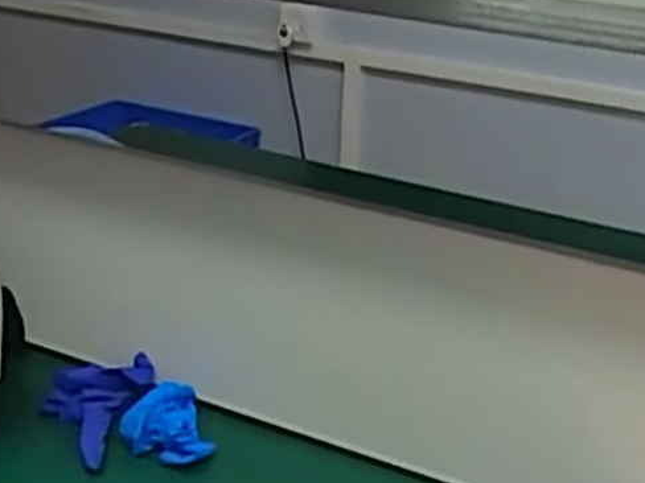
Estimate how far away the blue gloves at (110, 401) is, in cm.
84.8
